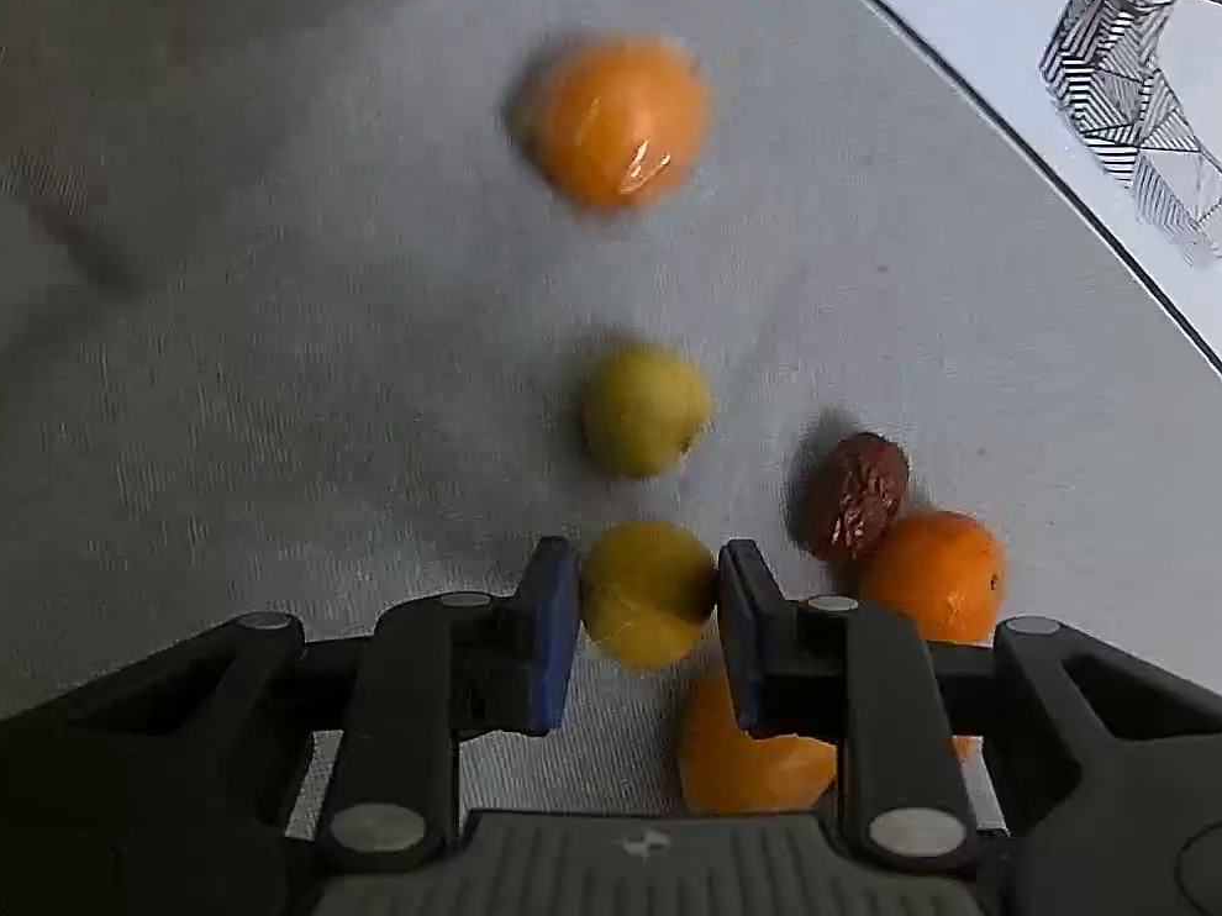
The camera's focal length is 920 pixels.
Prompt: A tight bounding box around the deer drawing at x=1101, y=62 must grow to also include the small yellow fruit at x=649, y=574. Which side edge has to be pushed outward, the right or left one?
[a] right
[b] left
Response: b

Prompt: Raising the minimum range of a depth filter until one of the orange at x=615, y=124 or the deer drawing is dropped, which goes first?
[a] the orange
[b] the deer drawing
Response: a

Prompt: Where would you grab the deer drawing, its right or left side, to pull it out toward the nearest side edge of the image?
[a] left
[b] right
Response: b

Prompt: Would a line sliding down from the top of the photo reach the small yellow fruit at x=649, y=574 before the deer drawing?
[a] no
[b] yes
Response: a

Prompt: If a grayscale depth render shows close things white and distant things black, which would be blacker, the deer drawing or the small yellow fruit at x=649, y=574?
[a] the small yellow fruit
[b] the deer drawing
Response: b

